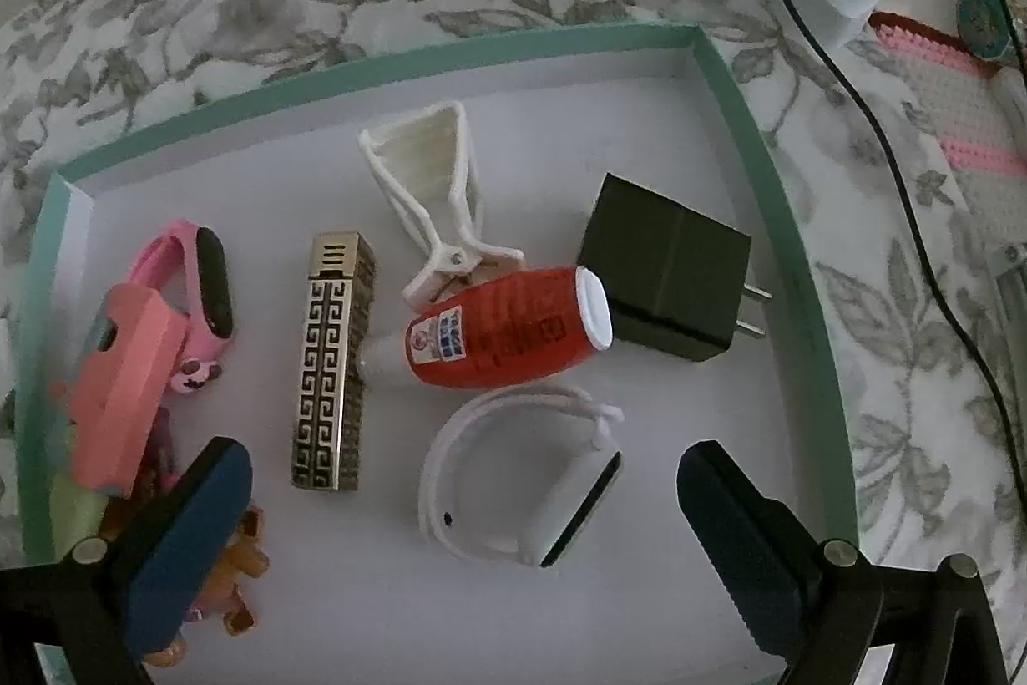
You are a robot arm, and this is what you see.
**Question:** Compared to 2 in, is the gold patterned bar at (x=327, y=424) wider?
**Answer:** nope

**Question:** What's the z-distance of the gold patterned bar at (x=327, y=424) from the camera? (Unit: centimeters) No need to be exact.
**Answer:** 14 cm

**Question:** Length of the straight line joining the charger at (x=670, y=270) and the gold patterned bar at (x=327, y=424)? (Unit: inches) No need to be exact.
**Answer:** 4 in

